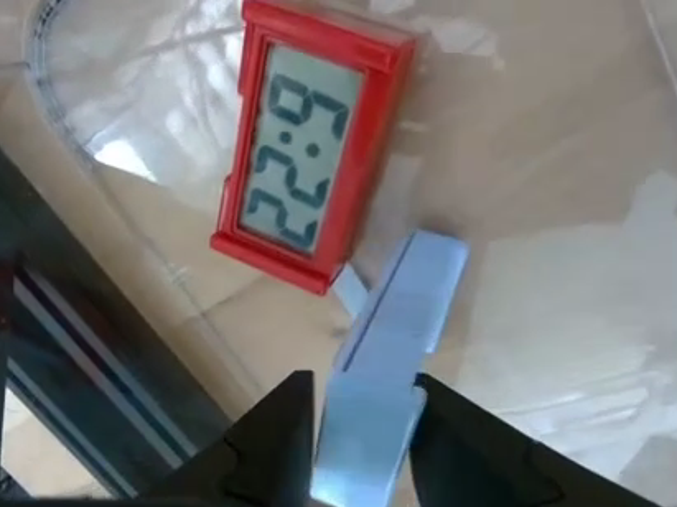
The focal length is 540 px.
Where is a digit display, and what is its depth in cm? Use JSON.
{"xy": [308, 99], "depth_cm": 11.9}
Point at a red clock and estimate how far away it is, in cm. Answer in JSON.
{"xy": [326, 60], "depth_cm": 11.3}
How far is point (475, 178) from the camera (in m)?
0.13
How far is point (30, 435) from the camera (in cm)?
28.2
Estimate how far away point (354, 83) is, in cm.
11.3
